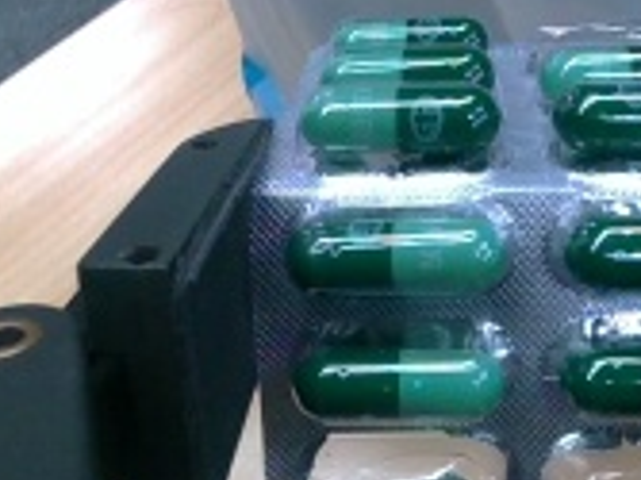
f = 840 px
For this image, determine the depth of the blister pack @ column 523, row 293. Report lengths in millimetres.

Around 83 mm.

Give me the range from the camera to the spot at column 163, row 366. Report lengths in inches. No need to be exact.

Around 3 in.

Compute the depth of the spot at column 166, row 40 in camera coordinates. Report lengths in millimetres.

Around 491 mm.

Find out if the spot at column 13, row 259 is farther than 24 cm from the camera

Yes.

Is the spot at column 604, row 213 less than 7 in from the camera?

Yes.

